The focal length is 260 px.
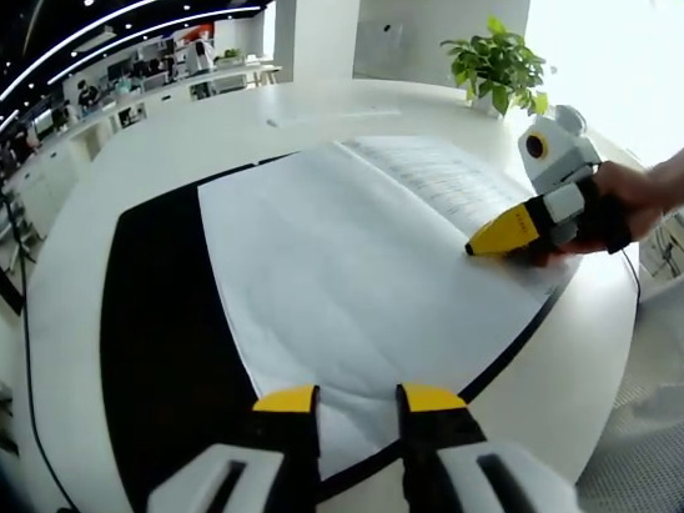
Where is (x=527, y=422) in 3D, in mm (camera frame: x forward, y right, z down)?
(99, 104, 95)

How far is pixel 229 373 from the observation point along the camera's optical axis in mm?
123

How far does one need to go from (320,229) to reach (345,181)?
7.4 centimetres

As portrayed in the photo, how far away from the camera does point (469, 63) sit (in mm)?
595

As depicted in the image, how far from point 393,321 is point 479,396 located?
0.068m

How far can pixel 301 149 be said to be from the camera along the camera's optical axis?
1.086 feet

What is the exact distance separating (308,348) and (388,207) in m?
0.140

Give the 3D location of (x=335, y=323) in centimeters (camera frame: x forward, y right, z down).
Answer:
(14.7, -0.4, 3.8)

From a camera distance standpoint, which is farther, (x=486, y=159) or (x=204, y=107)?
(x=204, y=107)

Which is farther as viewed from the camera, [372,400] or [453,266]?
[453,266]

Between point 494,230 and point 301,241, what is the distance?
13.7cm

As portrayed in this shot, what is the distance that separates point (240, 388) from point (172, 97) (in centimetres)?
232.4

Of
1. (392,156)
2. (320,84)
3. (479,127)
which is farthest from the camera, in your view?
(320,84)

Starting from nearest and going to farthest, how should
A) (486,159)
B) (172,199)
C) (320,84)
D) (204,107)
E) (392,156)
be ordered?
(172,199) < (392,156) < (486,159) < (204,107) < (320,84)

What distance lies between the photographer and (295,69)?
217.2 centimetres

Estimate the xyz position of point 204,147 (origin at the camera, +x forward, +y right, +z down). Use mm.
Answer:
(350, -219, -172)

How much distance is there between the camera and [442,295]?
0.527 ft

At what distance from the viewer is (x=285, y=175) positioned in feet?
0.873

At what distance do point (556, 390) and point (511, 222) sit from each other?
0.384 ft

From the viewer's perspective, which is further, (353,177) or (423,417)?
(353,177)

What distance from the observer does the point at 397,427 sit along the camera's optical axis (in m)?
0.105

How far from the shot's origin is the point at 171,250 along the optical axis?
18.9 centimetres

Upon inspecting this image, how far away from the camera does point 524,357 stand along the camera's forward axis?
0.130 metres
